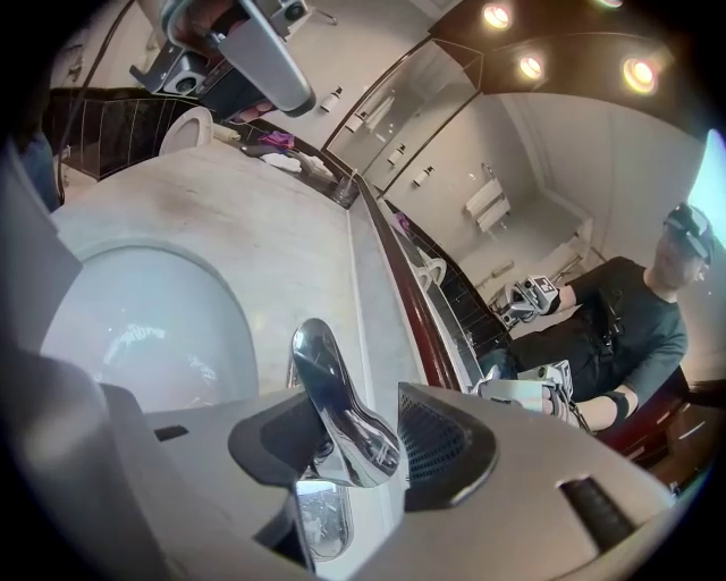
is the surface at <385, 302> more distant from the lens than the surface at <437, 360>
(Y/N) Answer: Y
What's the distance to the surface at <464, 240> from the camera position? In cm, please. Number only. Answer: 148.6
Estimate the distance between the camera and the surface at <267, 149>. In cm, please. Number only. Answer: 51.5
From the camera's point of view, is the surface at <461, 237> or the surface at <363, 335> farther away? Answer: surface at <461, 237>
For the log: distance between the surface at <314, 306> and the surface at <437, 360>? In cm, please. Number only. Answer: 19.8
distance from camera to the surface at <314, 306>? In cm, please. Number only. Answer: 27.5
